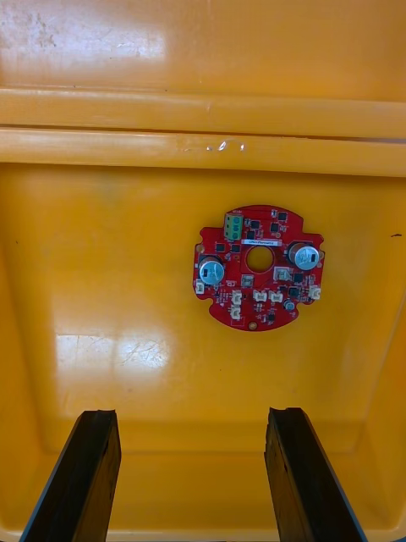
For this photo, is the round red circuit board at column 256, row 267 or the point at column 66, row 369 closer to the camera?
the round red circuit board at column 256, row 267
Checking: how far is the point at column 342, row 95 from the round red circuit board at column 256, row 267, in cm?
12.0cm
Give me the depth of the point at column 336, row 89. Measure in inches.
7.9in
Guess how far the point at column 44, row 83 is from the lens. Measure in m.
0.194m
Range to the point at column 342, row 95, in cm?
20.1cm
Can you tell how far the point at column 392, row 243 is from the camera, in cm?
23.9cm
